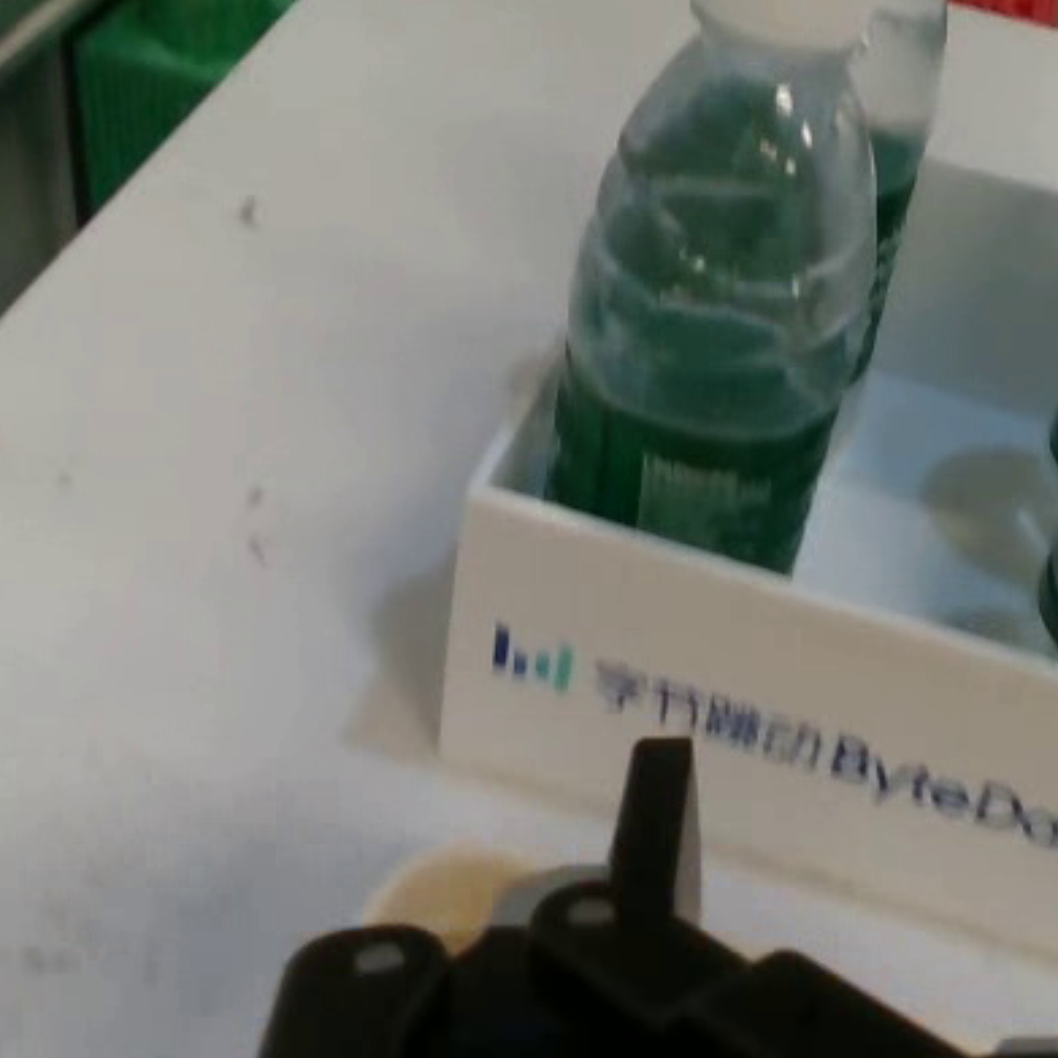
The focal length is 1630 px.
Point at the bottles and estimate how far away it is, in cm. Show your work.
Position in the image: (713, 309)
Edges: (602, 178), (875, 246)
Apparent size = sqrt((875 - 602)^2 + (246 - 178)^2) = 281 px
True size: about 5.5 cm
Depth = focal length * true size / apparent size = 1630 * 5.5 / 281 = 31.9 cm
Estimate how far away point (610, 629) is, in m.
0.339
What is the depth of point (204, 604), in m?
0.400
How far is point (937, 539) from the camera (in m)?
0.465
